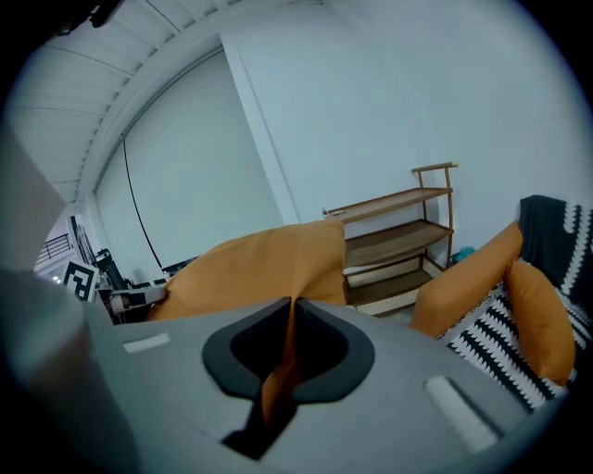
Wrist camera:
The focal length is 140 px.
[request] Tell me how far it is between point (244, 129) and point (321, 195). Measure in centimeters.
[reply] From point (244, 129) to point (321, 195) it is 78.0 centimeters.
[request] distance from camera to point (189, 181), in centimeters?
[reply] Relative to the camera, point (189, 181) sits at a depth of 102.8 centimeters.
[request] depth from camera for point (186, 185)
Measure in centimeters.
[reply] The range from the camera to point (186, 185) is 104.1 centimeters.
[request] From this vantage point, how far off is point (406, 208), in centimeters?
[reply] The depth of point (406, 208) is 78.2 centimeters.
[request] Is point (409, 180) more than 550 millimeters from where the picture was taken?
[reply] yes
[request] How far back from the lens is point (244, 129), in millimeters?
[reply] From the viewpoint of this photo, point (244, 129) is 876 millimeters away.
